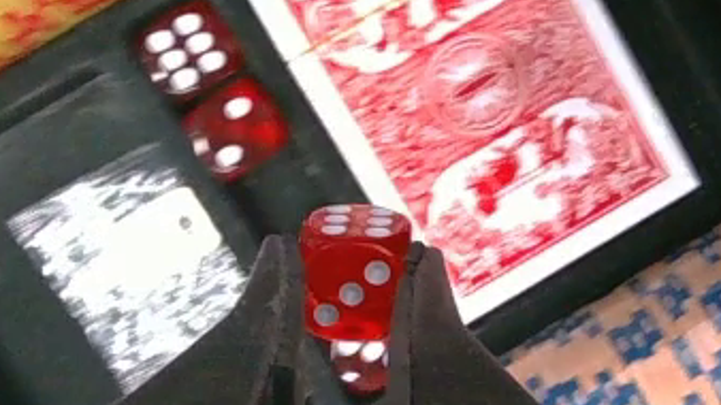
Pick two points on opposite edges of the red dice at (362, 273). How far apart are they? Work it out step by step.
Physical size ≈ 1.3 cm
Edges: (306, 273), (402, 273)
Apparent size = 402 − 306 = 96 px
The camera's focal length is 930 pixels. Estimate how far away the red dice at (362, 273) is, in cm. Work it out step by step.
Depth = focal length × physical size / apparent size = 930 × 1.3 / 96 = 12.6 cm
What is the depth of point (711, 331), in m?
0.19
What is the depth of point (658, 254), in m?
0.21
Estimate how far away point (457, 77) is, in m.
0.20
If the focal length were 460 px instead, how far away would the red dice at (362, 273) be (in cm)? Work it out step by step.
Depth = focal length × physical size / apparent size = 460 × 1.3 / 96 = 6.2 cm
